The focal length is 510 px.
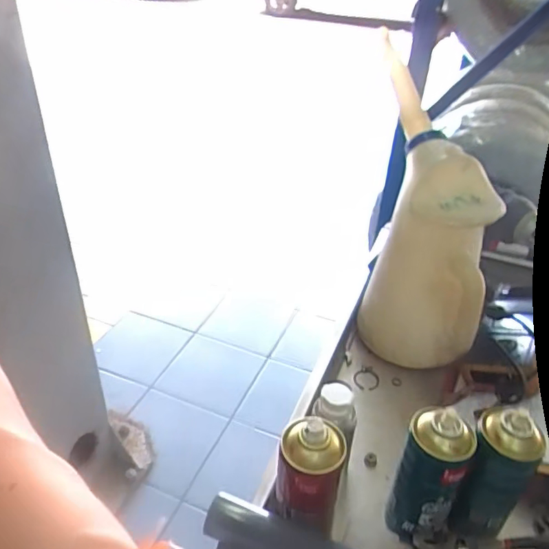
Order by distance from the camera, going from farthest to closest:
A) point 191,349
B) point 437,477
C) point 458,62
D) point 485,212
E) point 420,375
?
point 458,62 → point 191,349 → point 420,375 → point 485,212 → point 437,477

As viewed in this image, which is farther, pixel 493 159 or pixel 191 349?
pixel 191 349

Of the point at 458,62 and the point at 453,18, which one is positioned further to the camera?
the point at 458,62

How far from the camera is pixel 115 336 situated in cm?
186.9

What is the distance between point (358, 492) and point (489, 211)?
1.304 ft

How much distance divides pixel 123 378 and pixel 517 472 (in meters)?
1.454

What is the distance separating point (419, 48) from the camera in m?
1.411

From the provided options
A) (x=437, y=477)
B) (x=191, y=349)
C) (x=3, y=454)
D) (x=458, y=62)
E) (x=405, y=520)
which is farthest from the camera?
(x=458, y=62)

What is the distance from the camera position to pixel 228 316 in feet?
7.932

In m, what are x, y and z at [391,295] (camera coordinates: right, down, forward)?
(0.168, 0.030, 0.729)

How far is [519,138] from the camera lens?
4.807 ft

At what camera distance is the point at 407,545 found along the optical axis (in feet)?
1.763

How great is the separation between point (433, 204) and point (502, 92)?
1979 mm

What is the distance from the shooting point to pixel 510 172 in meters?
1.512

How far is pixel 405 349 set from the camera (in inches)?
30.41

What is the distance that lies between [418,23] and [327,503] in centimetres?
126.1

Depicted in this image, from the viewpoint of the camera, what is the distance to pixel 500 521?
54.2cm

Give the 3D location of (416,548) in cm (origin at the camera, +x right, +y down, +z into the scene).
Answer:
(14.8, 28.6, 53.2)

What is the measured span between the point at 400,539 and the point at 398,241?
378 millimetres

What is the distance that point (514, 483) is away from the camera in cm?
50.3

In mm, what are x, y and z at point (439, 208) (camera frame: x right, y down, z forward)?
(221, -88, 680)

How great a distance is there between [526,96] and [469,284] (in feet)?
6.063

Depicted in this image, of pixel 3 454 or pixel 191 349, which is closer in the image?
pixel 3 454
